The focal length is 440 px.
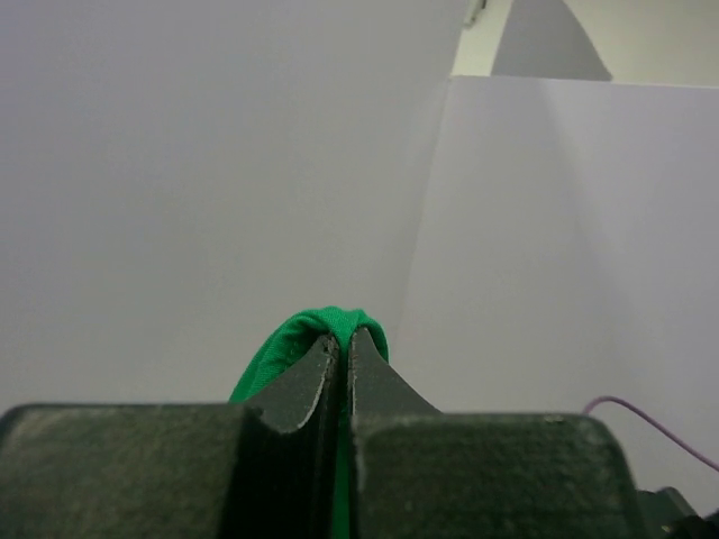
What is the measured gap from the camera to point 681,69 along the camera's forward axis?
6.687 feet

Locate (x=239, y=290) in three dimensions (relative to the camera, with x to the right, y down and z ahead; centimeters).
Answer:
(-20.2, 2.7, 69.7)

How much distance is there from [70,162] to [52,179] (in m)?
0.026

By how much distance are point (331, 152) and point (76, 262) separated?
450 millimetres

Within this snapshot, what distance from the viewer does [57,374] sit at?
1.633ft

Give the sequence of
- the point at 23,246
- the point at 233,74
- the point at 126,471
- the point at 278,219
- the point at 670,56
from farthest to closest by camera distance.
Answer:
the point at 670,56 → the point at 278,219 → the point at 233,74 → the point at 23,246 → the point at 126,471

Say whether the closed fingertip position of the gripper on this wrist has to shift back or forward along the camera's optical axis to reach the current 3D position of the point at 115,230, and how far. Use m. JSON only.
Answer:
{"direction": "forward", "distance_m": 0.375}

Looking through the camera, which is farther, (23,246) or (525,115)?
(525,115)

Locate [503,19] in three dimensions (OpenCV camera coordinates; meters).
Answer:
(0.428, -0.791, 1.353)

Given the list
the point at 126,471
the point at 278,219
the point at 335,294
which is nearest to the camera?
the point at 126,471

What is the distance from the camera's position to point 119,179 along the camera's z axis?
514 mm

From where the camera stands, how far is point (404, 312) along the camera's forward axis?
1119 mm

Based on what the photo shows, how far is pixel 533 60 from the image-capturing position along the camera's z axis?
1.488m

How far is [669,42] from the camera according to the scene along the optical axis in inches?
81.20

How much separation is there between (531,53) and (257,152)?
4.047 ft

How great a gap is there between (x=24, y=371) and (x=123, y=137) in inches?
11.08

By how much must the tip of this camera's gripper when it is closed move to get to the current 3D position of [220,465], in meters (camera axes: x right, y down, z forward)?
(-0.002, -0.010, -0.116)

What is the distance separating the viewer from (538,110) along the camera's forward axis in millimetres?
880

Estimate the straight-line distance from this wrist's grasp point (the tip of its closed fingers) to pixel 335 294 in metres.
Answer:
0.751

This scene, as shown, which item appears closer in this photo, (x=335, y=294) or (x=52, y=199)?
(x=52, y=199)

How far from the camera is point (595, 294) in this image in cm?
82.5

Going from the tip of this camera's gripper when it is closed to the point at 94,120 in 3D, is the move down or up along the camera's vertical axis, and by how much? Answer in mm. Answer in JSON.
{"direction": "up", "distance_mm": 193}

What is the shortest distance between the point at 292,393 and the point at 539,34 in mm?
1760

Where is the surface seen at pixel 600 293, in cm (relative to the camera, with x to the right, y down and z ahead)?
(44.1, 3.9, 82.0)

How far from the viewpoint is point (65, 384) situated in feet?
1.655

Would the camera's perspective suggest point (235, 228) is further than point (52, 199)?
Yes

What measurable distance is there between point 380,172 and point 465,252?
26.6 cm
